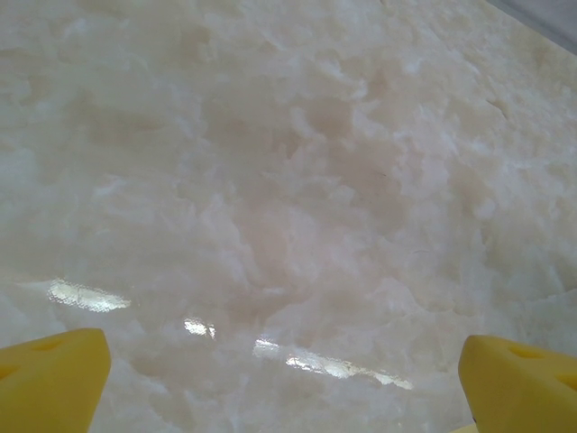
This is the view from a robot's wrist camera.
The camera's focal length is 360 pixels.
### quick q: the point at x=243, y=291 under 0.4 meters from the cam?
yes

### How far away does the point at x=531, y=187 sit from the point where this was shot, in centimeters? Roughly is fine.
That's 32 centimeters.

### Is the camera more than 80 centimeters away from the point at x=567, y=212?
no

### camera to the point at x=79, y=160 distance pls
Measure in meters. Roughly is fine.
About 0.21 meters from the camera.

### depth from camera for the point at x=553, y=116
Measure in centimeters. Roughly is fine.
Looks like 35 centimeters.

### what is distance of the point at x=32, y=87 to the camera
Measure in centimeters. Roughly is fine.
Roughly 21 centimeters.

